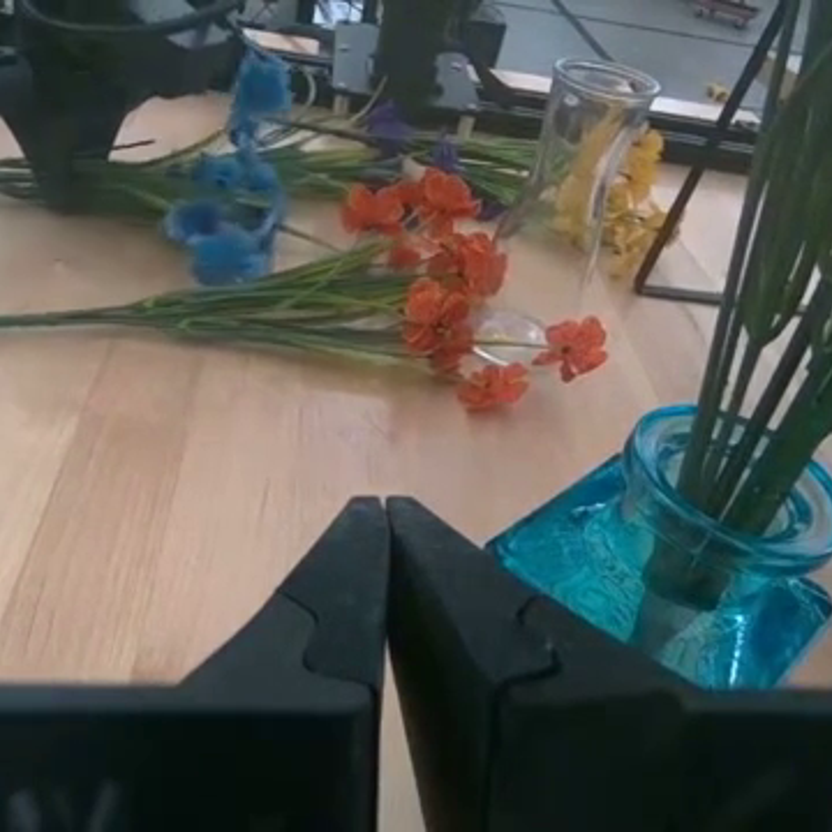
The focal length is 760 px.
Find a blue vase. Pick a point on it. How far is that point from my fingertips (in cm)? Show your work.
Where the fingertips would meet: at (382, 543), depth ≈ 10.9 cm
Blue vase: at (729, 639), depth ≈ 17.4 cm
Forward = object depth - fingertip depth = 17.4 - 10.9 = 6.5 cm
Right of the fingertips ≈ 8.7 cm
Down from the fingertips ≈ 3.4 cm
Distance = √(forward² + right² + down²) = √(6.5² + 8.7² + 3.4²) = 11.4 cm
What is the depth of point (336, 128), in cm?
56.1
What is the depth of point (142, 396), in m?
0.34
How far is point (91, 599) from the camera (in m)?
0.26
